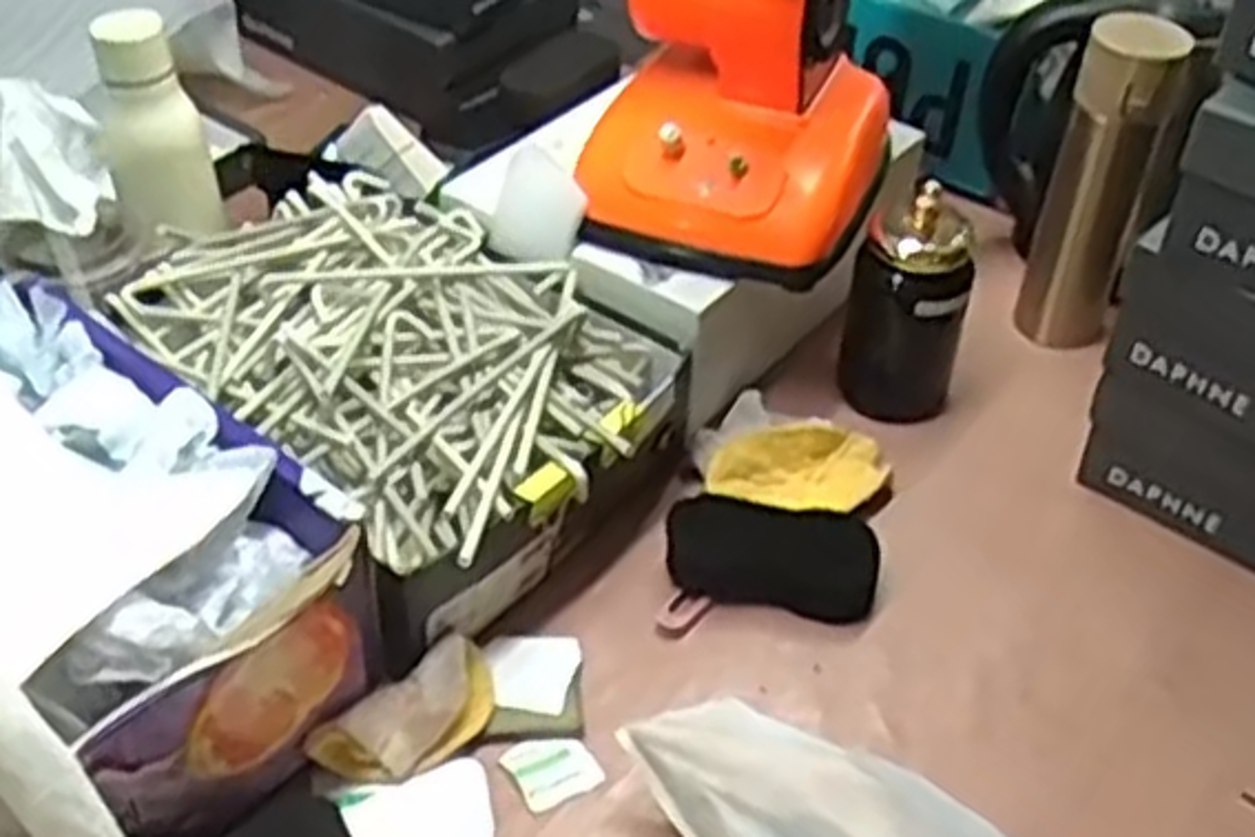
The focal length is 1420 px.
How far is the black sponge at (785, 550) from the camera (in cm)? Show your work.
Edges: (666, 543), (879, 574)
True size ≈ 13.2 cm
Size in the image = sqrt((879 - 666)^2 + (574 - 543)^2) = 215 px
Distance = focal length * true size / size in the image = 1420 * 13.2 / 215 = 87.2 cm
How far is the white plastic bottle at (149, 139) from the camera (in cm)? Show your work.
Edges: (128, 8), (189, 236)
True size ≈ 15.5 cm
Size in the image = sqrt((189 - 128)^2 + (236 - 8)^2) = 236 px
Distance = focal length * true size / size in the image = 1420 * 15.5 / 236 = 93.3 cm
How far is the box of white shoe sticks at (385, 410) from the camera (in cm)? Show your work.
Edges: (173, 250), (493, 619)
True size ≈ 31.1 cm
Size in the image = sqrt((493 - 173)^2 + (619 - 250)^2) = 488 px
Distance = focal length * true size / size in the image = 1420 * 31.1 / 488 = 90.5 cm
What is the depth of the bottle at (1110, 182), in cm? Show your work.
Edges: (1151, 15), (1041, 347)
True size ≈ 24.5 cm
Size in the image = sqrt((1151 - 1041)^2 + (347 - 15)^2) = 350 px
Distance = focal length * true size / size in the image = 1420 * 24.5 / 350 = 99.4 cm
